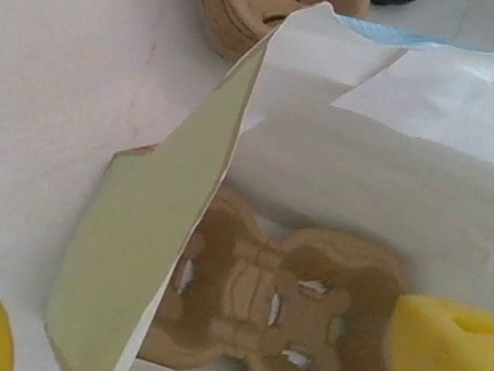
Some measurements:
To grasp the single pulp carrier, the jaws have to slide right.
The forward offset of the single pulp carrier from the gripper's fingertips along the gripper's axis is 231 mm.
